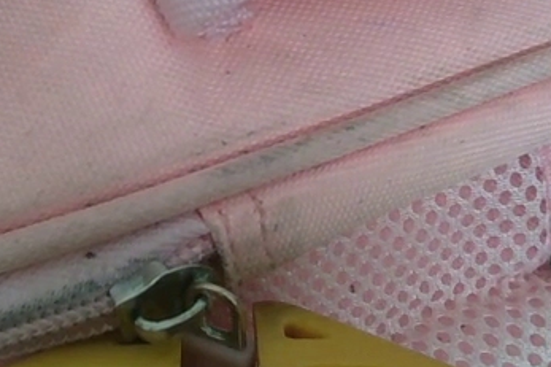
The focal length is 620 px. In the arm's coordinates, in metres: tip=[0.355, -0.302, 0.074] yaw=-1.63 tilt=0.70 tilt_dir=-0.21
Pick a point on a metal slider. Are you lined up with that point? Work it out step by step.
Metal slider: pixel (173, 304)
Where the gripper would land if lowered straight down: (226, 339)
Gap right in the image ≈ -0.008 m
Gap up in the image ≈ 0.006 m
Image right, in the arm's axes = (cos(yaw), sin(yaw)) = (cos(-1.63), sin(-1.63)) = (-0.059, -0.998)
Image up, in the arm's axes = (-sin(yaw), cos(yaw)) = (0.998, -0.059)
Move = gap right × image right + gap up × image up = -0.008 × (-0.059, -0.998) + 0.006 × (0.998, -0.059) = (0.006, 0.008) m
Goal = tip + move = (0.355, -0.302) + (0.006, 0.008) = (0.361, -0.294) m
Length of the move = √(0.006² + 0.008²) = 0.010 m
Lined up (within 0.02 m)? 0.010 < 0.02, so yes
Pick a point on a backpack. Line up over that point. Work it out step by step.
Backpack: pixel (30, 92)
Where the gripper would land if lowered straight down: (226, 339)
Gap right in the image ≈ -0.027 m
Gap up in the image ≈ 0.031 m
Image right, in the arm's axes = (cos(yaw), sin(yaw)) = (cos(-1.63), sin(-1.63)) = (-0.059, -0.998)
Image up, in the arm's axes = (-sin(yaw), cos(yaw)) = (0.998, -0.059)
Move = gap right × image right + gap up × image up = -0.027 × (-0.059, -0.998) + 0.031 × (0.998, -0.059) = (0.033, 0.025) m
Goal = tip + move = (0.355, -0.302) + (0.033, 0.025) = (0.388, -0.277) m
Length of the move = √(0.033² + 0.025²) = 0.041 m
Lined up already (within 0.02 m)? 0.041 ≥ 0.02, so no
